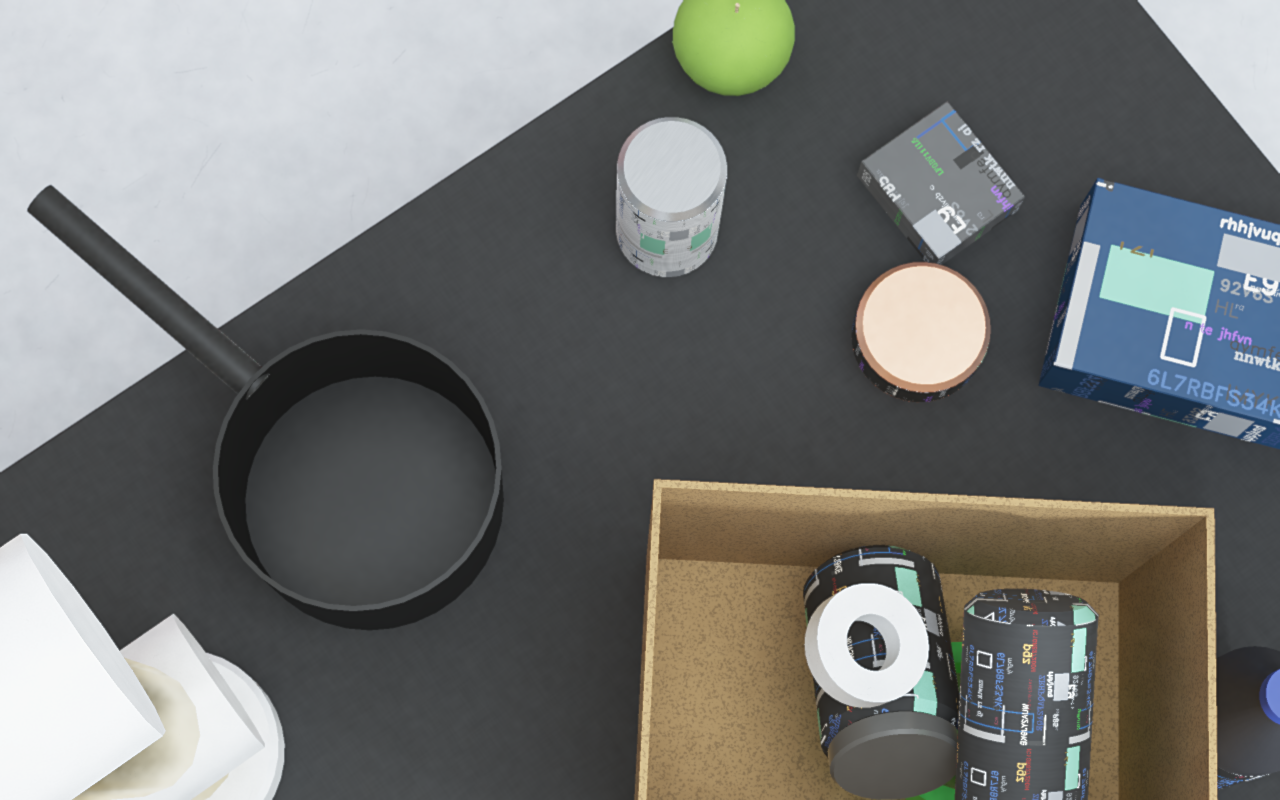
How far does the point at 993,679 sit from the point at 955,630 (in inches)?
7.90

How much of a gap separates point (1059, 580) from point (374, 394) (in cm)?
44.7

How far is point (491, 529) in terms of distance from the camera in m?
1.380

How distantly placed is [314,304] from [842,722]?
448mm

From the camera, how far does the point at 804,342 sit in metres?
1.478

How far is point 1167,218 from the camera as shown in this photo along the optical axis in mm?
1445

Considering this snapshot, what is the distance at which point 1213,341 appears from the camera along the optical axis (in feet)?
4.678

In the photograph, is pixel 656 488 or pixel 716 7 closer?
pixel 656 488

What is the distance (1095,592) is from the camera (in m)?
1.439

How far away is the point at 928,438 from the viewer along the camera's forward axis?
4.803 ft

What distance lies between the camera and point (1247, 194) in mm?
1507

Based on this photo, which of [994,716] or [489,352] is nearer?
[994,716]

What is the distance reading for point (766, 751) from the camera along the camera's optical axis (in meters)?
1.411

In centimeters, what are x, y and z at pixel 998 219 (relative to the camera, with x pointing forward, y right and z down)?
(148.3, 23.1, -11.6)

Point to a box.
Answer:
(940,185)

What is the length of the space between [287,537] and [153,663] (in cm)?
20.4

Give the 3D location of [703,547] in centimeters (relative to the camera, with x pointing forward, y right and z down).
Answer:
(139.4, 3.8, 8.9)
